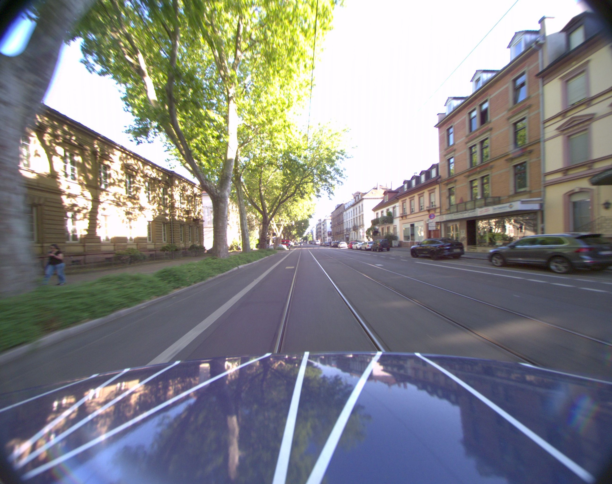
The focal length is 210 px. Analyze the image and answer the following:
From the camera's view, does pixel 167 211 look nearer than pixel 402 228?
Yes

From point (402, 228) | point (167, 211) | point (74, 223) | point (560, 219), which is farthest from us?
point (402, 228)

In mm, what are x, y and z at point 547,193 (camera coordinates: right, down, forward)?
(16256, -3412, 14508)

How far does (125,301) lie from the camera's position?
5.37 meters

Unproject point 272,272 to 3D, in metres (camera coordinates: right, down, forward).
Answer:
(-1.94, 1.59, 12.04)

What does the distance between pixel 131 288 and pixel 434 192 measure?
30278 millimetres

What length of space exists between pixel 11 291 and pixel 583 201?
77.9ft

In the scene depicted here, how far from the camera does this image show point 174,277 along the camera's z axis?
25.8 ft

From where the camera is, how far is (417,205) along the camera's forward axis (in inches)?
1193

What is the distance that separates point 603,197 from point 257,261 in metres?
22.6

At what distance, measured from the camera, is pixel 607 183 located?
11206 mm

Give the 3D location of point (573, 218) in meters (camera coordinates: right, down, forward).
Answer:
(16.87, -1.61, 13.63)

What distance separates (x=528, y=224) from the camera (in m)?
21.0

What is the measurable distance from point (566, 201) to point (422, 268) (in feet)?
35.0

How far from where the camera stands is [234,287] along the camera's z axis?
8.38 m

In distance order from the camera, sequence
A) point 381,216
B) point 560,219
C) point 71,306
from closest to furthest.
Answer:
1. point 71,306
2. point 560,219
3. point 381,216

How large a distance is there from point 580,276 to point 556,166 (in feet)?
31.1

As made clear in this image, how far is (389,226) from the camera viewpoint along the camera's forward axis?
3974cm

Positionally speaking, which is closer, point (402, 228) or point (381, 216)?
point (402, 228)

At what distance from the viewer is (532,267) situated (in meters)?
10.0

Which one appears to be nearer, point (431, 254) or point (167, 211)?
point (431, 254)

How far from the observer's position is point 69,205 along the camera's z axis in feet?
48.0

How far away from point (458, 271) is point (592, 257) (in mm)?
4332
